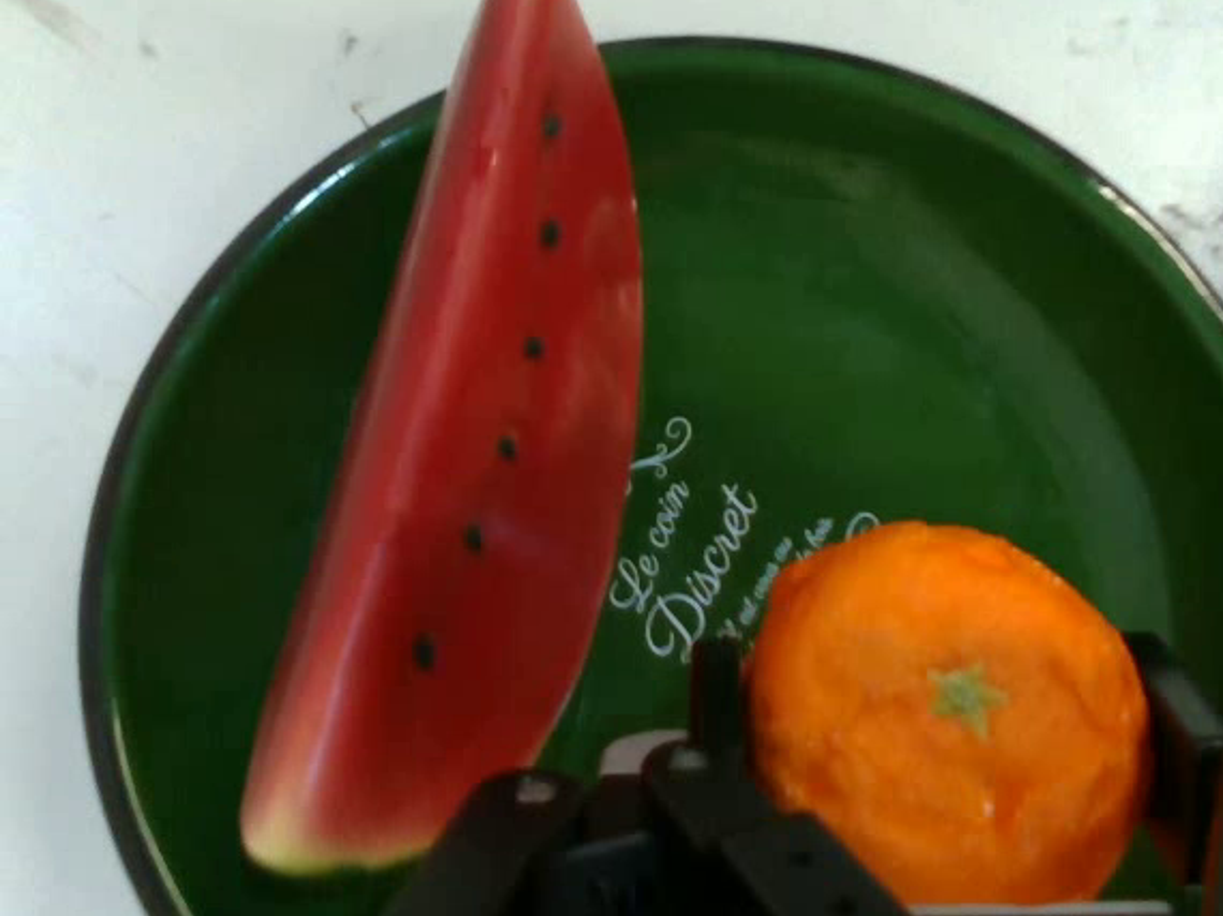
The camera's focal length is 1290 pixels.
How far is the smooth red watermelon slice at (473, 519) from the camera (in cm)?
22.7
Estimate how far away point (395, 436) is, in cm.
19.5
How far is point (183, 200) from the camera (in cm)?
29.3
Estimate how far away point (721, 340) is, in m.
0.280
